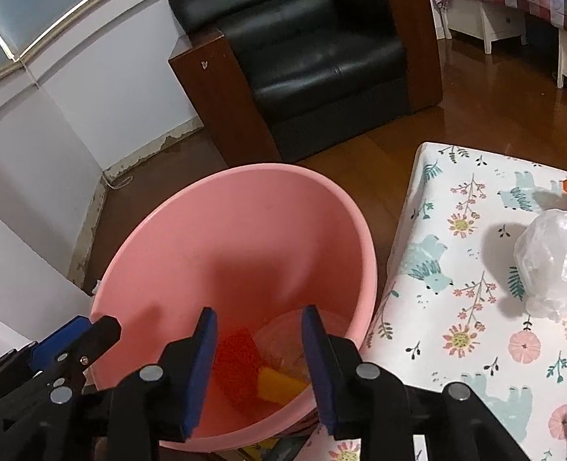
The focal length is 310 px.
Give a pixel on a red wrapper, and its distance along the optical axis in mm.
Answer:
(236, 356), 348 mm

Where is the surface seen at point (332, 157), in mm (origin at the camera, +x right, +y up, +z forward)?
(178, 259, 1072)

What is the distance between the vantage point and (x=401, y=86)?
3.167 ft

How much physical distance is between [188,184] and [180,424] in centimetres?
132.2

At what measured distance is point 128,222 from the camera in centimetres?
128.0

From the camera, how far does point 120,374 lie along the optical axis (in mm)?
194

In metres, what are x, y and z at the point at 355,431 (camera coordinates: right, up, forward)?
(0.019, -0.051, 0.065)

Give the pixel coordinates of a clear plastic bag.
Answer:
[558, 258]

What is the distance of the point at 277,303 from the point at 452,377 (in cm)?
25.9

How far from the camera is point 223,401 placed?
0.970 ft

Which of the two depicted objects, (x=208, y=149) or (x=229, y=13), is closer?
(x=229, y=13)

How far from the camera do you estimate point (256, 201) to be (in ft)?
0.910

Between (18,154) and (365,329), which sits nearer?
(365,329)

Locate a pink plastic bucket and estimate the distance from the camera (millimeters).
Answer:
(244, 243), 315 millimeters

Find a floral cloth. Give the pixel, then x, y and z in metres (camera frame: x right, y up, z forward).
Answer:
(453, 218), at (0.123, 0.009, 0.198)

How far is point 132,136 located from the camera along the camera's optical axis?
1.558 meters

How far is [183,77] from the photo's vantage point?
0.787 meters

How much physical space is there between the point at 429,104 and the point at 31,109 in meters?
1.830

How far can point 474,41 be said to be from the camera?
141.7 cm

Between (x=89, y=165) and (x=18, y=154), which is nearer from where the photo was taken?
(x=18, y=154)

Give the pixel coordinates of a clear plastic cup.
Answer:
(281,339)

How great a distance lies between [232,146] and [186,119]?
2.590ft
